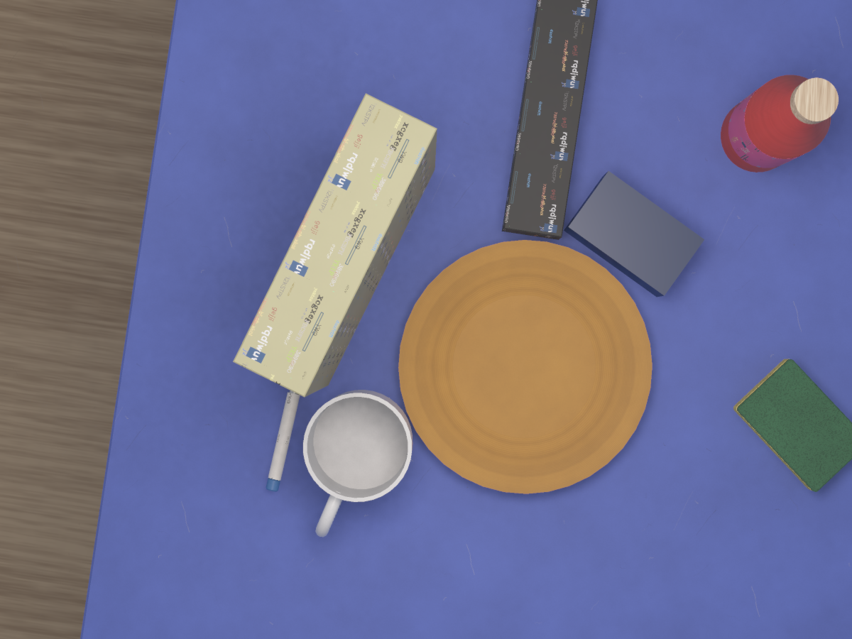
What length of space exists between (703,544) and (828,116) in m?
0.398

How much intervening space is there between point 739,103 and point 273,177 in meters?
0.377

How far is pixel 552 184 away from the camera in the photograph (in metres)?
1.488

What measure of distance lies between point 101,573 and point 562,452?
0.385 m

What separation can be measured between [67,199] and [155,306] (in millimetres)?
990

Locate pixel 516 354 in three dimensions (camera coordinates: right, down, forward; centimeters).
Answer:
(7.3, 2.8, 152.3)

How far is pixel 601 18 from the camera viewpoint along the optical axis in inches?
60.21

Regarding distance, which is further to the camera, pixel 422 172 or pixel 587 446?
pixel 587 446

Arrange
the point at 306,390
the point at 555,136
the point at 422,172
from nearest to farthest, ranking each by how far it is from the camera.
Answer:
the point at 306,390 < the point at 422,172 < the point at 555,136

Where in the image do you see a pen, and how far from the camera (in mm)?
(282, 441), 1516 mm

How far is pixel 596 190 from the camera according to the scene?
4.851 ft

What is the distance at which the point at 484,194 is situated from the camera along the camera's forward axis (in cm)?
152.8

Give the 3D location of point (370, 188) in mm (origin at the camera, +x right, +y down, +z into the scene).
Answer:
(-36, -85, 1225)

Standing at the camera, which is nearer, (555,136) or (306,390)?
(306,390)

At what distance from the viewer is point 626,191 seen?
4.851ft

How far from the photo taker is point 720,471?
1526mm

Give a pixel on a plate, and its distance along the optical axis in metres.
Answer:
[525,366], 1.523 metres

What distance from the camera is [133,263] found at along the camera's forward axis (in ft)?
8.112

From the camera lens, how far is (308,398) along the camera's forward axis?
152.7 centimetres
